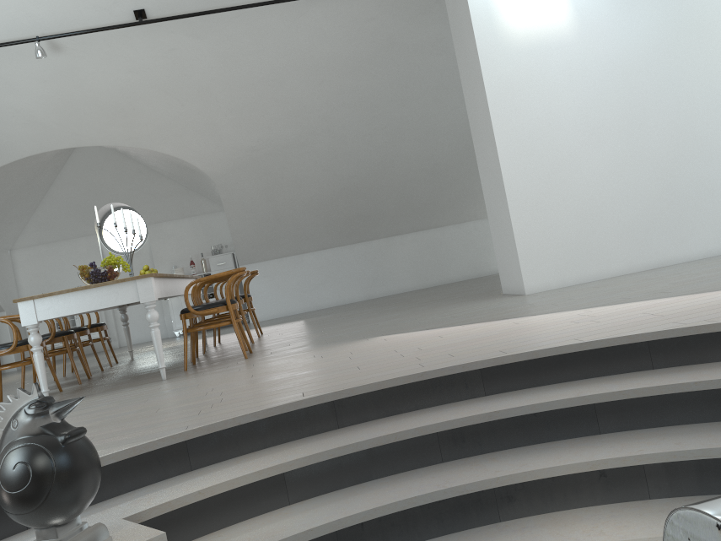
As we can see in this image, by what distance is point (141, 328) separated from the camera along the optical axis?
12266 mm

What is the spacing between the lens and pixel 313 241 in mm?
11546

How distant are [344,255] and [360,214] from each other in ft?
2.72

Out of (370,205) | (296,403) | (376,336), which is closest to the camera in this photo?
(296,403)

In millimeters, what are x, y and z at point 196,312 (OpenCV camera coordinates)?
(-1301, 333, 5904)

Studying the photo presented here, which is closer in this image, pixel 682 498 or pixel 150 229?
pixel 682 498

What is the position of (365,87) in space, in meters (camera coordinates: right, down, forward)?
(0.06, -2.30, 9.36)

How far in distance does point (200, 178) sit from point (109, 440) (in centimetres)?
750

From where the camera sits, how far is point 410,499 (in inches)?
113

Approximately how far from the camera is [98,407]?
15.4 feet

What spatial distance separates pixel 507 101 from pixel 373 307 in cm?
353

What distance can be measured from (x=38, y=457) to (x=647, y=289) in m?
4.26

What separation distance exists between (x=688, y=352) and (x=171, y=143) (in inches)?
291

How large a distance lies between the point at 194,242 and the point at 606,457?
33.2 feet

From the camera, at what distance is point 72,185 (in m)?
11.3

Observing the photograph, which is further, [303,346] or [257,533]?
[303,346]

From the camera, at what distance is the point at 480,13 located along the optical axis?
22.5ft

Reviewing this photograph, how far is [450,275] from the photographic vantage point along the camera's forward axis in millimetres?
11975

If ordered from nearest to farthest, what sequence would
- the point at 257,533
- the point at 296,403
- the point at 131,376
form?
the point at 257,533, the point at 296,403, the point at 131,376

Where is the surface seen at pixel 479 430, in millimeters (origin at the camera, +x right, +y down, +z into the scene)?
(514, 690, 3251)

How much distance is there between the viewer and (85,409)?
470 centimetres

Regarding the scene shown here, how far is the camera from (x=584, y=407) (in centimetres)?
321

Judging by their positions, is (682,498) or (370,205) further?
(370,205)
